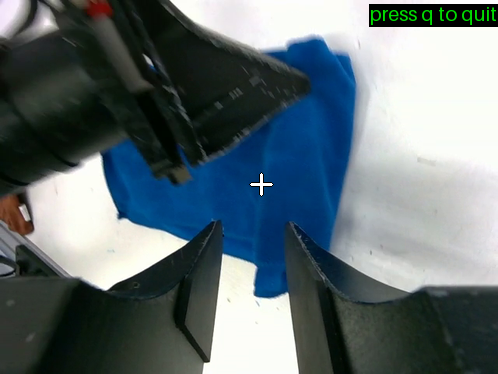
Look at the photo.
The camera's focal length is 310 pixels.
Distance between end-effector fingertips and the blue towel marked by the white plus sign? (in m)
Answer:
~0.061 m
